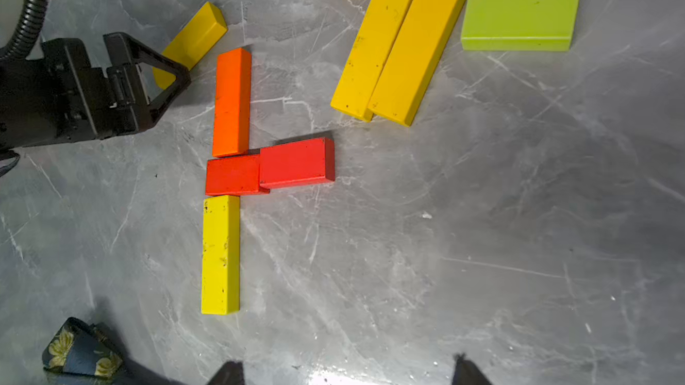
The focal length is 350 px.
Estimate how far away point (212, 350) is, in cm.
29.3
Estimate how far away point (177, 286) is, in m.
0.32
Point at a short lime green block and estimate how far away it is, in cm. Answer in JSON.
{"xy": [515, 19], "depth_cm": 20.4}
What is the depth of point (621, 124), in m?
0.18
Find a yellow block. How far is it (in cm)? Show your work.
Location: (430, 21)
Edge pixels: (396, 39), (439, 58)
Span in pixels = √((439 − 396)² + (58 − 39)²) = 47 px
Real span ≈ 3.1 cm
Distance = focal length × real span / span in pixels = 350 × 3.1 / 47 = 23.1 cm
